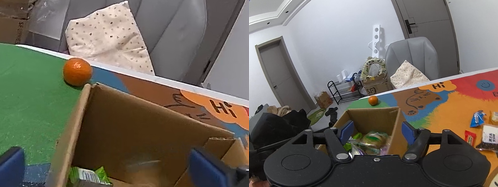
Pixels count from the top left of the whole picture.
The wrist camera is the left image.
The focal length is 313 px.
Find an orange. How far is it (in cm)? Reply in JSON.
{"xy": [77, 71], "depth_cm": 44.1}
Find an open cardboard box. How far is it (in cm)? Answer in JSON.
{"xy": [132, 120], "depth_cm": 27.7}
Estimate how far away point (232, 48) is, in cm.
196.1
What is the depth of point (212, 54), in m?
2.140
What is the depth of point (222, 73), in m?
2.011
